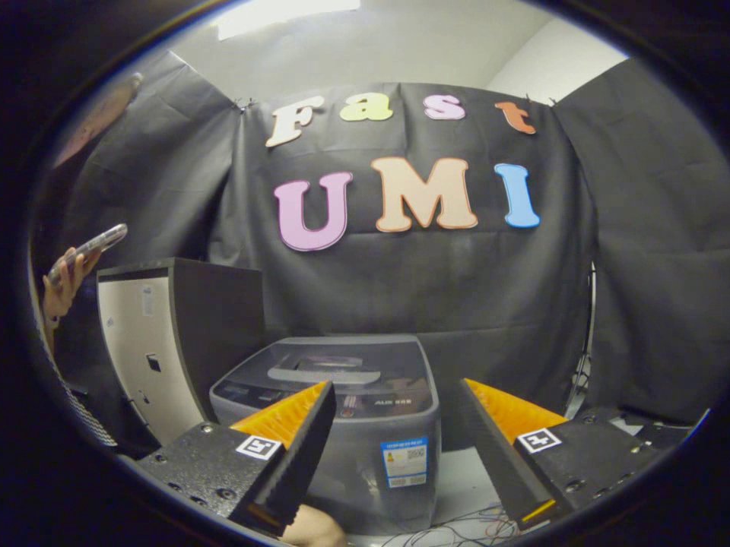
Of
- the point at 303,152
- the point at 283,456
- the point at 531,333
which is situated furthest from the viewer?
the point at 303,152

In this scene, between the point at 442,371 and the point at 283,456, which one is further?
the point at 442,371

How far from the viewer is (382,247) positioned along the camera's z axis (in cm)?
78.6

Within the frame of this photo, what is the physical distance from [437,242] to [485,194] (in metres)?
0.277

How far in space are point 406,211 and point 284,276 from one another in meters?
0.486

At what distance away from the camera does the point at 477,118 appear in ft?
2.521

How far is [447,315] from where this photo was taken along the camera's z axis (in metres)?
0.755

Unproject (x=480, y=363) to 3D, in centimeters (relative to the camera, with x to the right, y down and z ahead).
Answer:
(38.5, 35.1, 72.6)

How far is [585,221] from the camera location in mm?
700

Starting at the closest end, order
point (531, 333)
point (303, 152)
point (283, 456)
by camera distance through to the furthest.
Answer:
1. point (283, 456)
2. point (531, 333)
3. point (303, 152)

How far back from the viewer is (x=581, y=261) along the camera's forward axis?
0.700 m

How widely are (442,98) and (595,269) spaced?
3.536ft

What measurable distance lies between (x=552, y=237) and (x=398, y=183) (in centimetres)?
59.4

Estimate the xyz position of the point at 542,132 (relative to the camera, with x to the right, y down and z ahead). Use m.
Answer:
(0.768, -0.767, 0.739)

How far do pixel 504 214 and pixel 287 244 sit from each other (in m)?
0.764

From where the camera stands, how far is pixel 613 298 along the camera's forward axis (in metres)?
0.649

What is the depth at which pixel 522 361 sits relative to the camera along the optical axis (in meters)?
0.708

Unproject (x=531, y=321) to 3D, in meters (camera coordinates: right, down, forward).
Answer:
(0.571, 0.190, 0.711)

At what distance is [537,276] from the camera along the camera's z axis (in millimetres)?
711

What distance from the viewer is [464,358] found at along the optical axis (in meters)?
0.735

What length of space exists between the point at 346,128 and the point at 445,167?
43.3cm

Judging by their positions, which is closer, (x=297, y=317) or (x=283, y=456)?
(x=283, y=456)
